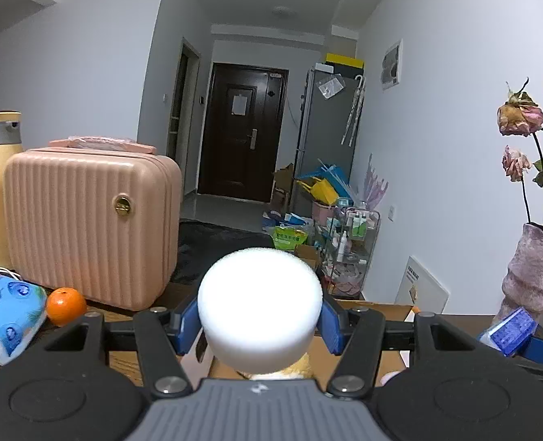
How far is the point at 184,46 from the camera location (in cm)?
308.1

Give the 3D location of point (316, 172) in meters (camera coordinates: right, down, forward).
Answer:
(0.416, -0.439, 2.749)

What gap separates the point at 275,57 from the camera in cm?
420.9

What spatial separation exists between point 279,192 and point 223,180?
0.965 metres

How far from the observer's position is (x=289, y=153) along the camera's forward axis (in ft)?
15.224

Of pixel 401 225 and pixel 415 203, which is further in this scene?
pixel 401 225

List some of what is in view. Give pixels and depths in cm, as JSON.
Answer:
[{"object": "orange", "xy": [65, 307], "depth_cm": 33.5}, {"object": "white foam sponge", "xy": [260, 308], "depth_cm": 11.9}]

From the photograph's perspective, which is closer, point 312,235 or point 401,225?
point 401,225

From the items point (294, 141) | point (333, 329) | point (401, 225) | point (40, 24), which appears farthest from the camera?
point (294, 141)

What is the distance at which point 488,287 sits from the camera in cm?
80.1

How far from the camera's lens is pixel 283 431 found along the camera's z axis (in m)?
0.046

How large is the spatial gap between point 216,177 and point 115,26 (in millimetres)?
2921

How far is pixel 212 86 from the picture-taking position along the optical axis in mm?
4366

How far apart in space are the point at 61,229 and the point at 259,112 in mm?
4431

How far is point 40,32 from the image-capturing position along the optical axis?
206.2 cm

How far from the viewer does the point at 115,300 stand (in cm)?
40.7

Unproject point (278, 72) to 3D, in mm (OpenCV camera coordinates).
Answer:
(117, -2275, 4300)

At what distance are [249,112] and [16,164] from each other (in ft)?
14.510
